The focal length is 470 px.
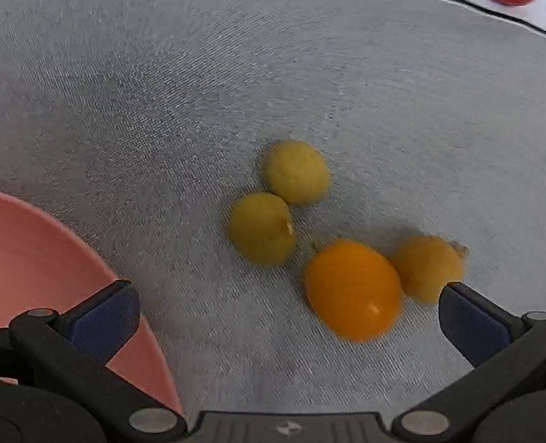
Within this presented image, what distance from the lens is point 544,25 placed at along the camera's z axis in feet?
0.711

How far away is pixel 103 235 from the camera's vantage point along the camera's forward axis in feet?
0.643

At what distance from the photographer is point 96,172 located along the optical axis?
0.199 m

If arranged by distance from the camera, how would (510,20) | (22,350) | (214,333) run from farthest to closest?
(510,20) → (214,333) → (22,350)

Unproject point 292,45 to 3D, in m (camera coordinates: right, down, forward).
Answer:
(0.009, -0.084, 0.211)

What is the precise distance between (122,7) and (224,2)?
0.053 metres

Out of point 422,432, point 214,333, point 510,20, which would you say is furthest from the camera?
point 510,20

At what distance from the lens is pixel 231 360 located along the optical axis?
0.189 m

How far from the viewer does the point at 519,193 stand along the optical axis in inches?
8.01

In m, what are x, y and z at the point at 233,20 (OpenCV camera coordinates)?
(-0.020, -0.098, 0.212)

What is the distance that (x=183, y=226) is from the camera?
0.651 feet

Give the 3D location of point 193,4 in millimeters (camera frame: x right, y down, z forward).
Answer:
(-41, -108, 212)

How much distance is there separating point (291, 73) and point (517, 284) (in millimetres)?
148

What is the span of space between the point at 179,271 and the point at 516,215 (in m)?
0.159

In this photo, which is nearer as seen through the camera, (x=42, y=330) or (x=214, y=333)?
(x=42, y=330)

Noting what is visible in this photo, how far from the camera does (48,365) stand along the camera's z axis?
0.075 m

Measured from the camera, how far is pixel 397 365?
19.0 cm

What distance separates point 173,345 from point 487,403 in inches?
5.85

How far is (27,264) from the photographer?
177 millimetres

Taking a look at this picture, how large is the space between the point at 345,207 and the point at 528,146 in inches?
4.01

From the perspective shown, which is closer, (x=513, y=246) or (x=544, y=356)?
(x=544, y=356)

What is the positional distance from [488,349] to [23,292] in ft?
0.580
